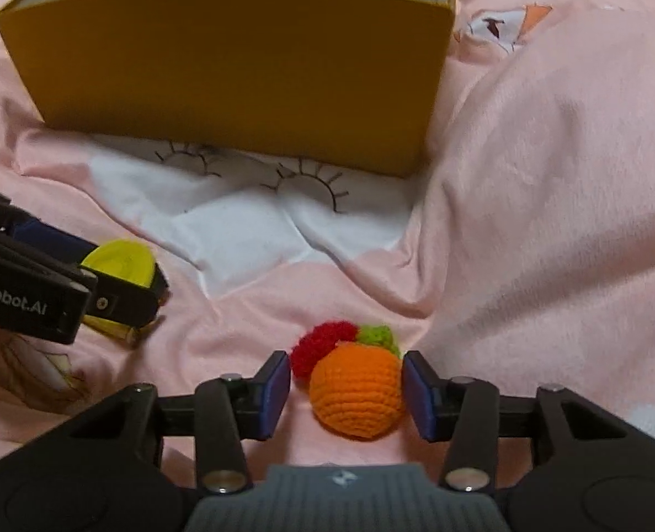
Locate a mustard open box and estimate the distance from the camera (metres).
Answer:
[243,56], 0.194 metres

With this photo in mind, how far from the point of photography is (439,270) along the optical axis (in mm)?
198

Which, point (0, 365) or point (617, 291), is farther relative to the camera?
point (0, 365)

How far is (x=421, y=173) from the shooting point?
0.808ft

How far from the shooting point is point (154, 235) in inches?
9.05

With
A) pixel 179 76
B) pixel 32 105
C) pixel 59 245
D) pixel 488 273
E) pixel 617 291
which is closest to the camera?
pixel 617 291

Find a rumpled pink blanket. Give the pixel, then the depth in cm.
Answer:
[602,166], 13.1 cm

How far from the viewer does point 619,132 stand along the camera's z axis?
0.131 m

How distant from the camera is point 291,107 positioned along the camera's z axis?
219mm

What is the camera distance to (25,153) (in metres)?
0.253

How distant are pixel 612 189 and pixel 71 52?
30.5cm

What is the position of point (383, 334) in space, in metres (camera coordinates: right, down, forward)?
(0.022, 0.027, 0.161)

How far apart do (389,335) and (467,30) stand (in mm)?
264

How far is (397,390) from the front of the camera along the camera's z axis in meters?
0.141

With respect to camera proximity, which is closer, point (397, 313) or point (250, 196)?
point (397, 313)

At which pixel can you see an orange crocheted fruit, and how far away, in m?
(357, 390), 0.139 m

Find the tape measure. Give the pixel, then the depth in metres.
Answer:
(119, 257), 0.194 metres

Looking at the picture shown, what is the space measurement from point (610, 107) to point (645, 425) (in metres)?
0.133

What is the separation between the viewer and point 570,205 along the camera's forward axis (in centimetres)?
13.6

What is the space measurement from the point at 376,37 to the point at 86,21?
0.172 m

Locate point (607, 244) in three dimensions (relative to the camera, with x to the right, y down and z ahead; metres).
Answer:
(0.102, -0.008, 0.126)
